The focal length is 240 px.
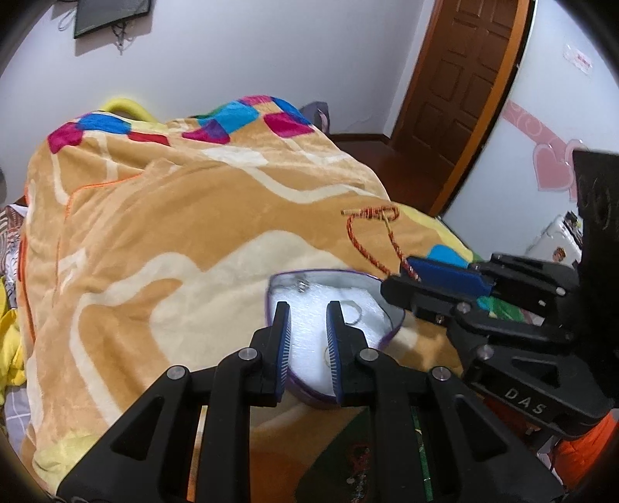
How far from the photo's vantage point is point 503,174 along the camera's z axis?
0.77m

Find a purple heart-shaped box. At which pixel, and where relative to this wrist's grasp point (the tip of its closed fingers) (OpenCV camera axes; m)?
[392,322], offset (0.057, 0.016, 0.023)

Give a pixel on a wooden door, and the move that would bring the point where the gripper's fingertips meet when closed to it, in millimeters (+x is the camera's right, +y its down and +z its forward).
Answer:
(468, 77), offset (1123, -1251, 933)

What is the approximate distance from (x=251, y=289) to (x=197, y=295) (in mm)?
45

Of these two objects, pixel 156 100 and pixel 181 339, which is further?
pixel 156 100

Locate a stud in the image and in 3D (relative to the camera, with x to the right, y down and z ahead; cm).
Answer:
(302, 285), at (-0.6, 2.7, 17.7)

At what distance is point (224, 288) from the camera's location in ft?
0.60

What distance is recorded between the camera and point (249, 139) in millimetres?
530

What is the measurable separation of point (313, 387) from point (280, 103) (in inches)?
26.99

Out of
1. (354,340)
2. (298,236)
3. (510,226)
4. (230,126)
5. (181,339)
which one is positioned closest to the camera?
(354,340)

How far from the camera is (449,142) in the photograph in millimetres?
1445

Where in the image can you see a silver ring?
(352,312)

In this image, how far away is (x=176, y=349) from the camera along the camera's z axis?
138mm

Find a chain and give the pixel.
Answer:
[359, 482]

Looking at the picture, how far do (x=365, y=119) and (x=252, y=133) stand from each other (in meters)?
1.59

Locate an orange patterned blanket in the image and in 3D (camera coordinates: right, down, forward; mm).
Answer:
(174, 240), at (-119, -8, 185)

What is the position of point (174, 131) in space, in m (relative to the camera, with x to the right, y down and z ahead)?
(-0.358, -0.312, 0.498)

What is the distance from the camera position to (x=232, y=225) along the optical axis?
209 mm

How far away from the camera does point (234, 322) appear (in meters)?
0.17

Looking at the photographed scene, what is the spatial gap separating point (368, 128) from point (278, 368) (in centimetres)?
217.1

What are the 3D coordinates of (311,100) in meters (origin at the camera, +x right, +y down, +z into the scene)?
(0.009, -1.007, 1.389)

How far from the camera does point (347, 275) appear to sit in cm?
18.1

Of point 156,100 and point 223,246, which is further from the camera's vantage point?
point 156,100
